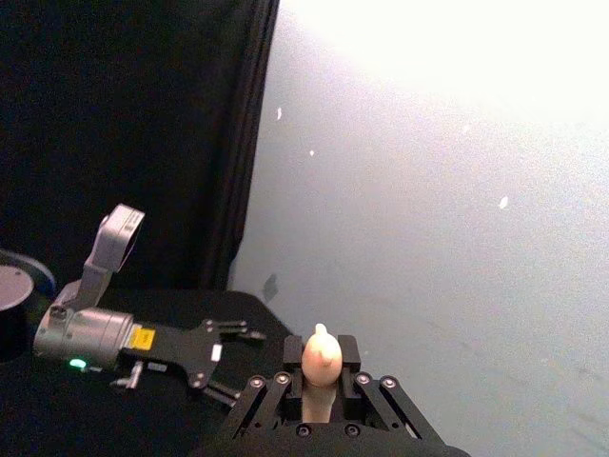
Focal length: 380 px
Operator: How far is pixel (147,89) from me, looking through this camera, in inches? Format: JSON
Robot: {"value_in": 34.5}
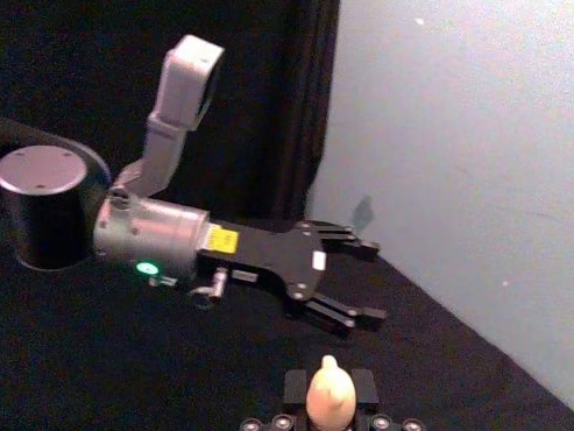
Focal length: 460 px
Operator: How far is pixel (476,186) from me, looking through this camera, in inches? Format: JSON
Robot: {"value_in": 22.9}
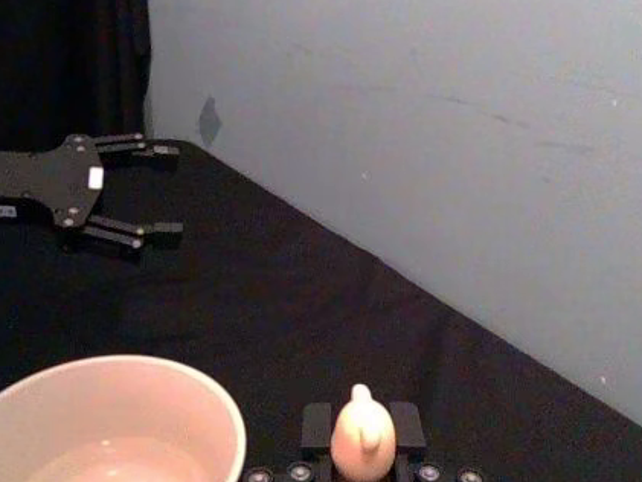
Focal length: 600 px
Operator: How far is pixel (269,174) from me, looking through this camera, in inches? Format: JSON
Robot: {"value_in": 30.1}
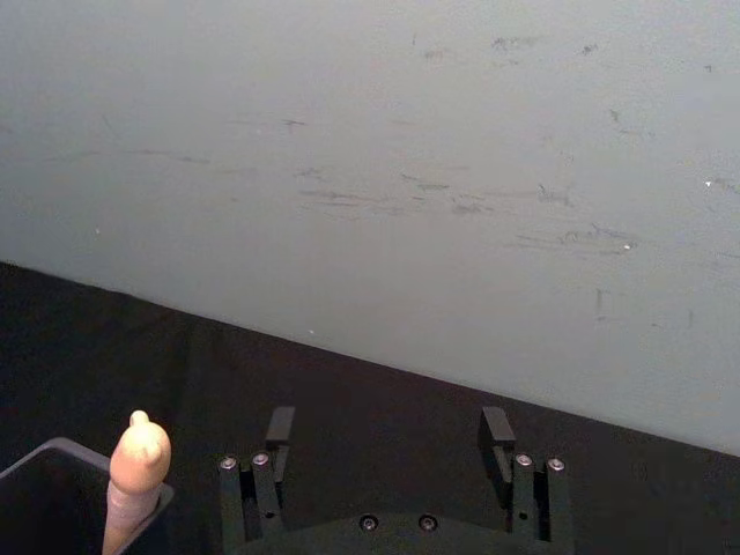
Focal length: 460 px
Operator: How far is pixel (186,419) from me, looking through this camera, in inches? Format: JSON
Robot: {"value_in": 14.7}
